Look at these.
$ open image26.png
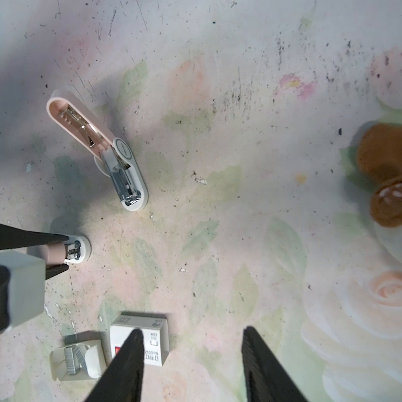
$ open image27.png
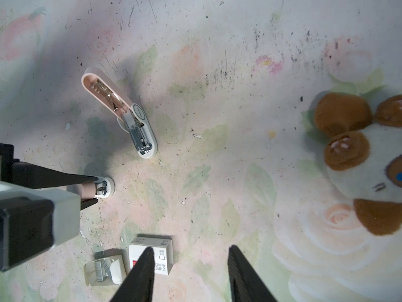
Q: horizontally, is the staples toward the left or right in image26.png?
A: Left
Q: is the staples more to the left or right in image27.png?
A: Left
